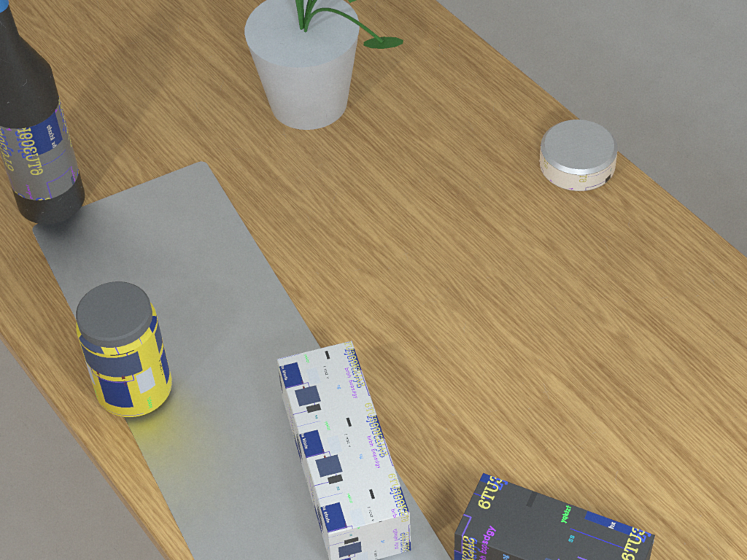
What depth does the camera see the can near (578, 155) at?
A) 5.5 feet
B) 13.7 feet
C) 8.7 feet
A
How far into the scene is the box near (344, 455), counting from the camera?
A) 4.6 feet
B) 6.7 feet
A
Which has the lower depth value, the spot at (41, 49) or the spot at (24, 147)?
A) the spot at (24, 147)
B) the spot at (41, 49)
A
distance camera the spot at (59, 79)
A) 3.9 feet
B) 6.0 feet
C) 1.7 feet
D) 2.6 feet
B
So is the jar near (123, 348) further from the camera than 9 feet, would you say?
A) No
B) Yes
A
Say which is nearer to the lens: the spot at (597, 218) or the spot at (431, 550).
A) the spot at (597, 218)
B) the spot at (431, 550)
B
Range to the spot at (397, 1)?
A) 10.1 feet
B) 3.9 feet
C) 6.2 feet
C
how far away is the spot at (97, 350) from the camera in this shot
A) 14.5 feet
B) 2.7 feet
C) 8.3 feet
D) 4.7 feet
D
